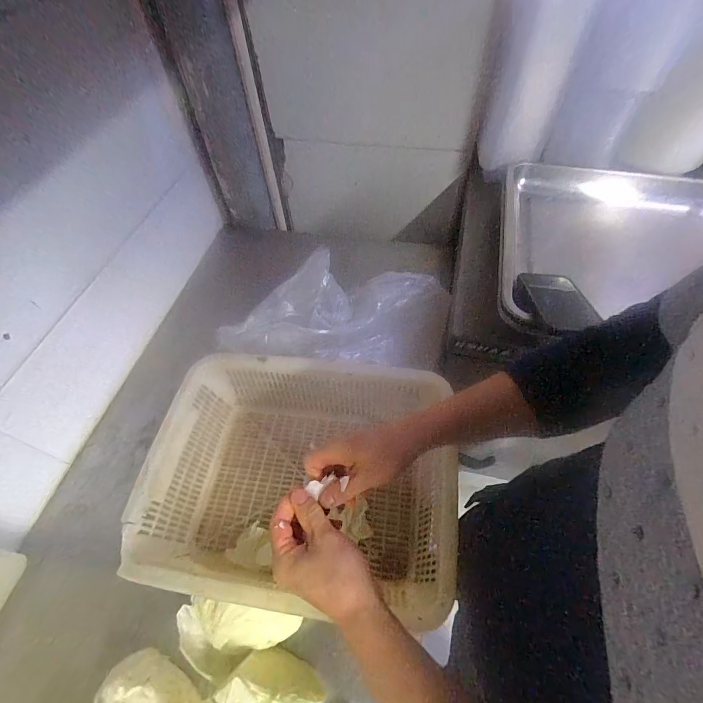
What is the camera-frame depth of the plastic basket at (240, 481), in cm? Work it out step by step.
Edge pixels: (127, 500), (459, 500)
True size across the view ~ 47.5 cm
Size in pixels = 459 - 127 = 332 px
Focal length ~ 370 px
Distance from the camera = focal length * true size / size in pixels = 370 * 47.5 / 332 = 52.9 cm
